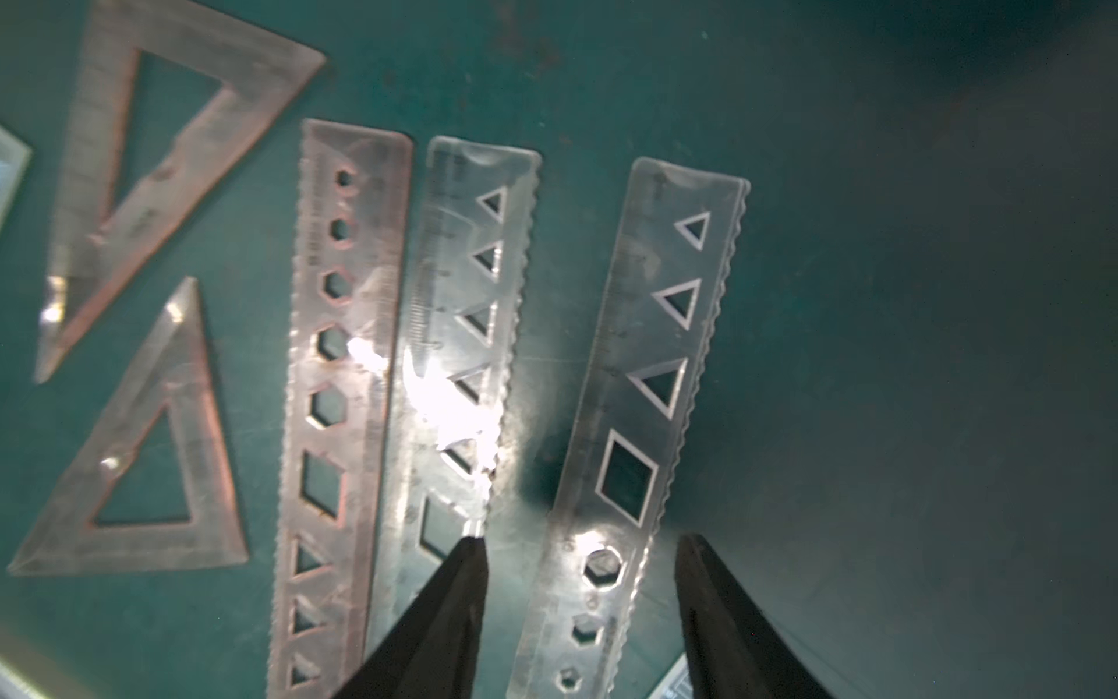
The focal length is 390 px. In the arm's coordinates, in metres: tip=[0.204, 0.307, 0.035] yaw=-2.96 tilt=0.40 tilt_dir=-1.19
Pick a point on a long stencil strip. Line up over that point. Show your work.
Long stencil strip: pixel (685, 207)
Where the gripper would land: (575, 514)
Offset right in the picture ≈ 0.030 m
Offset up in the picture ≈ 0.085 m
Picture right, in the arm's axes = (cos(yaw), sin(yaw)) = (cos(-2.96), sin(-2.96)) = (-0.984, -0.181)
Picture up, in the arm's axes = (-sin(yaw), cos(yaw)) = (0.181, -0.984)
Move = offset right * picture right + offset up * picture up = 0.030 * (-0.984, -0.181) + 0.085 * (0.181, -0.984) = (-0.014, -0.089) m
Goal = tip + move = (0.204, 0.307) + (-0.014, -0.089) = (0.190, 0.218) m
Length of the move = sqrt((-0.014)^2 + (-0.089)^2) = 0.090 m
Already lined up (within 0.02 m)? 0.090 >= 0.02, so no
